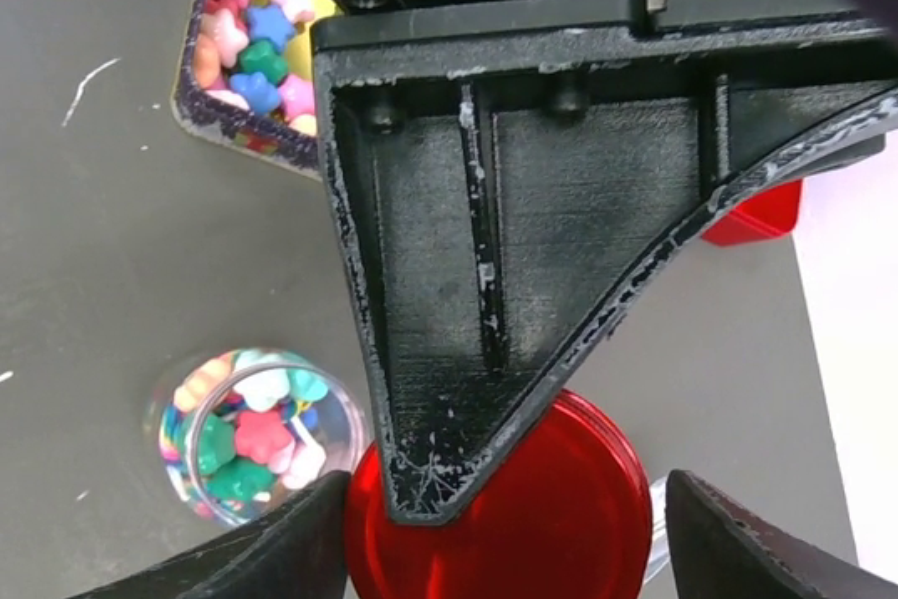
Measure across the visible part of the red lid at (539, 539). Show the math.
True span ≈ 6.1 cm
Endpoints: (358, 592), (649, 508)
Span in the image = sqrt((649 - 358)^2 + (592 - 508)^2) = 303 px
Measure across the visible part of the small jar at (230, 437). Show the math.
True span ≈ 7.5 cm
Endpoints: (166, 469), (342, 383)
Span in the image = sqrt((342 - 166)^2 + (469 - 383)^2) = 196 px
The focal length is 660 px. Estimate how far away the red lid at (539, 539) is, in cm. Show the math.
Distance = focal length * true span / span in the image = 660 * 6.1 / 303 = 13.3 cm
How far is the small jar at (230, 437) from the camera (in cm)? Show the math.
Distance = focal length * true span / span in the image = 660 * 7.5 / 196 = 25.3 cm
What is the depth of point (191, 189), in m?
0.32
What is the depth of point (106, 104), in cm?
30.1
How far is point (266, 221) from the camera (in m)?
0.34
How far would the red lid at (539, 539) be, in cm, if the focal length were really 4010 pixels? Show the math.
Distance = focal length * true span / span in the image = 4010 * 6.1 / 303 = 80.7 cm
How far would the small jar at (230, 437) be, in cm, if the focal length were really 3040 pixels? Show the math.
Distance = focal length * true span / span in the image = 3040 * 7.5 / 196 = 116.3 cm
